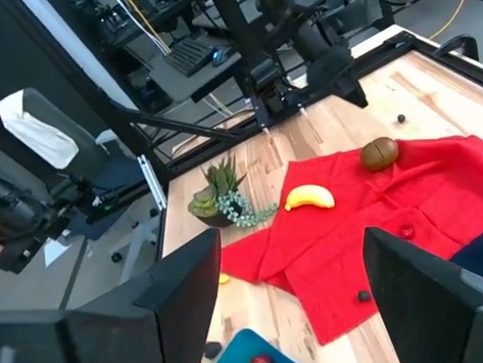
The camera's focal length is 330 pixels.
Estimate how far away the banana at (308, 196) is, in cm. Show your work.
Actual size: about 8.4 cm
Edge pixels: (287, 198), (332, 195)
Size in pixels = sqrt((332 - 287)^2 + (198 - 195)^2) = 45 px
Distance = focal length * actual size / size in pixels = 330 * 8.4 / 45 = 61.6 cm
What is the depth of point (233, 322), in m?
0.513
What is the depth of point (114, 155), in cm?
197.5
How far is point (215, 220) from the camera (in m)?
0.646
